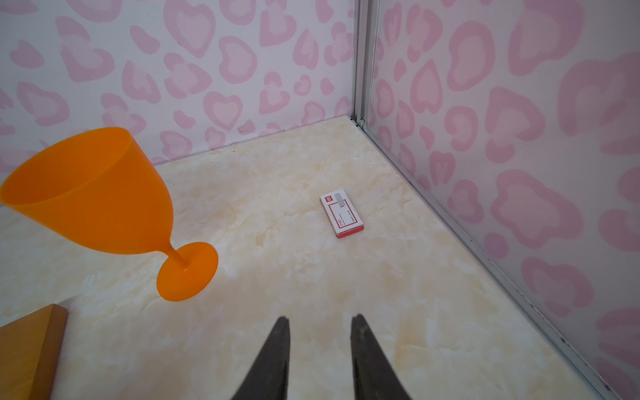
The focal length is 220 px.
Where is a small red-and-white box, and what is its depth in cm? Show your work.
Position in the image: (347, 224)
Edges: (329, 219), (354, 207)
Size in the image = sqrt((354 - 329)^2 + (219 - 207)^2) = 28 px
True size: about 4.1 cm
Depth = focal length * true size / size in the image = 220 * 4.1 / 28 = 32.2 cm
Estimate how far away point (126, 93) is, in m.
0.385
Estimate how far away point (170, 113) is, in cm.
42.5
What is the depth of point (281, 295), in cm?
26.0
